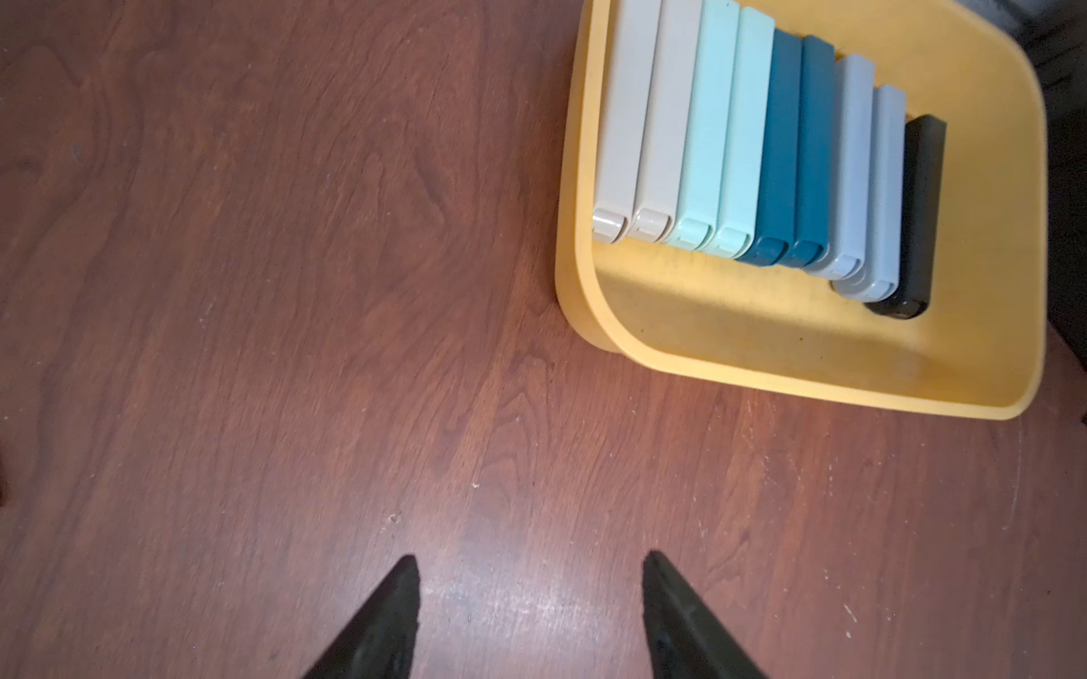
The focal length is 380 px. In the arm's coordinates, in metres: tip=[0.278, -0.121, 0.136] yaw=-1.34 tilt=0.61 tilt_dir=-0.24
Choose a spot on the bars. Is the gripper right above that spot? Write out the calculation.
Bars: pixel (753, 147)
Going straight down, the gripper lands at: (470, 454)
Offset right in the image ≈ 0.168 m
Offset up in the image ≈ 0.173 m
Image right, in the arm's axes = (cos(yaw), sin(yaw)) = (cos(-1.34), sin(-1.34)) = (0.229, -0.973)
Image up, in the arm's axes = (-sin(yaw), cos(yaw)) = (0.973, 0.229)
Move = offset right × image right + offset up × image up = 0.168 × (0.229, -0.973) + 0.173 × (0.973, 0.229) = (0.207, -0.124) m
Target = tip + move = (0.278, -0.121) + (0.207, -0.124) = (0.485, -0.245) m
Length of the move = √(0.207² + (-0.124)²) = 0.241 m
Lined up (within 0.02 m)? 0.241 ≥ 0.02, so no
